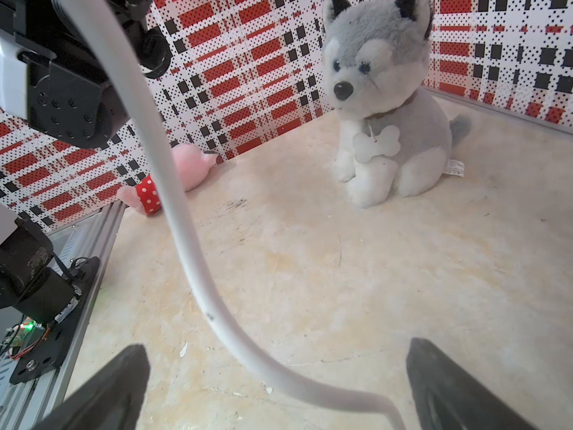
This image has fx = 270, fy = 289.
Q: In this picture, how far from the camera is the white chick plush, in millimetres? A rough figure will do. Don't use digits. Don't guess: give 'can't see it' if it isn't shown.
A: can't see it
Q: Estimate the camera's range to the pink plush. Report lengths in millimetres. A rough figure will do. Don't use digits. Don't guess: give 'can't see it' if it isn't shown.
A: Five hundred fifty millimetres.
Q: 730 millimetres — is the grey husky plush closer than that to the camera? Don't guess: give 'can't see it' if it isn't shown.
A: Yes.
